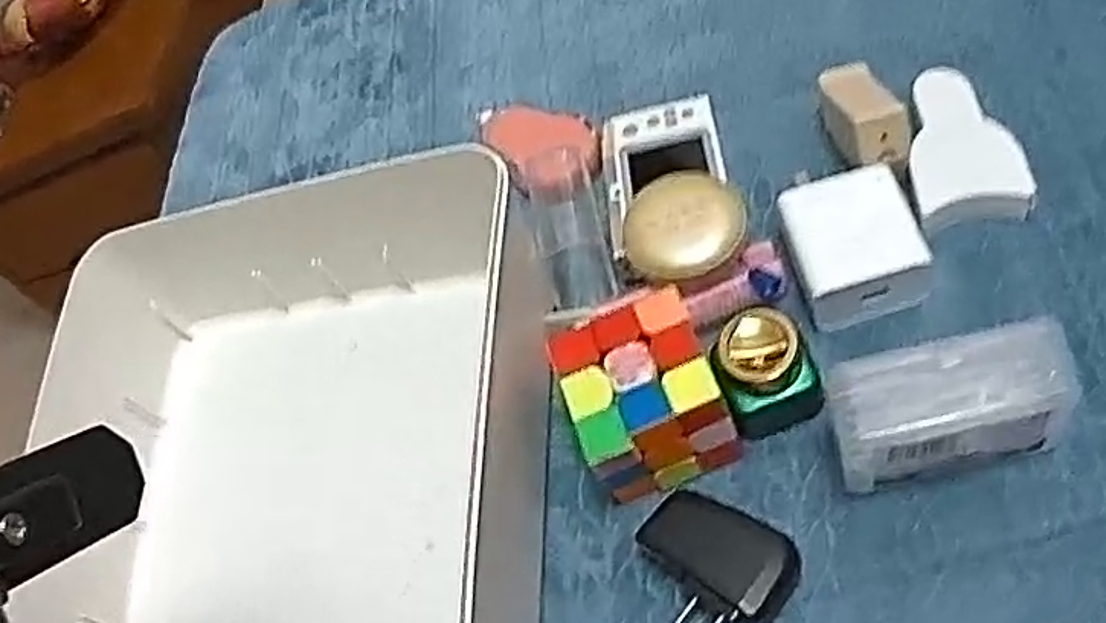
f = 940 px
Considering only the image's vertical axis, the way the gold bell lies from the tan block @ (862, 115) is down.
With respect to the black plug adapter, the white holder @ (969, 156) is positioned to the right in the frame.
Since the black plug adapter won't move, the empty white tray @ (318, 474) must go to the right in the image to meet it.
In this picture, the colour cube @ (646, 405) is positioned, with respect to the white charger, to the left.
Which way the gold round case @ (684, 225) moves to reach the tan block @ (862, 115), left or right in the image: right.
